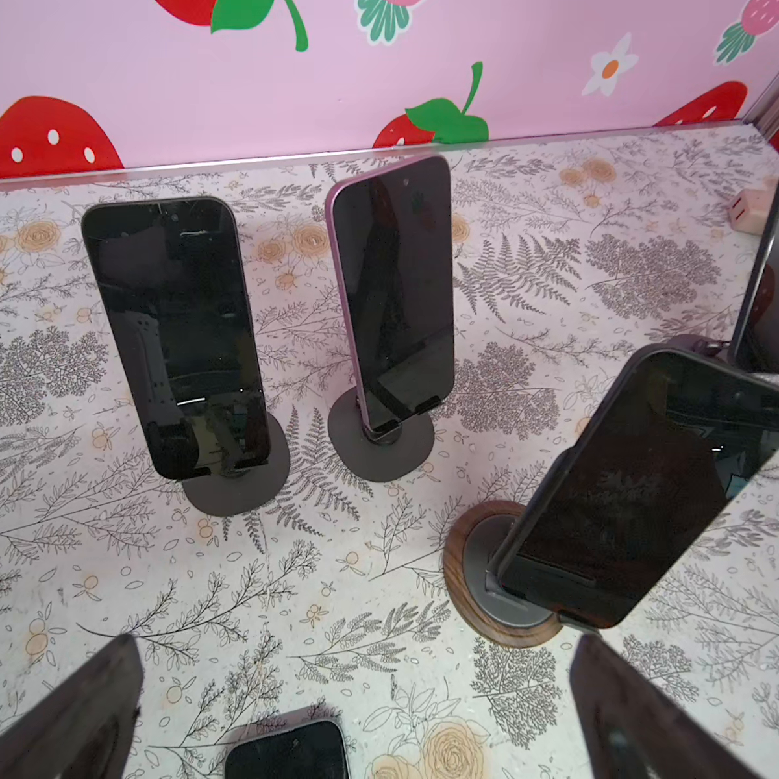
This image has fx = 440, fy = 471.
Prompt: From the camera's view, which of right or left makes the statement 'the glossy black phone at pixel <162, 247> lies to the ___ of the dark phone at pixel <300, 753>' untrue?
Response: right

Prompt: Would the glossy black phone at pixel <162, 247> have to move leftward in the image to sit directly above or below the dark phone at pixel <300, 753>?
Response: no

Prompt: If pixel rows were numbered from the bottom of the photo upward, which of the glossy black phone at pixel <162, 247> or the dark phone at pixel <300, 753> would sit on a higher-numbered row?
Response: the glossy black phone

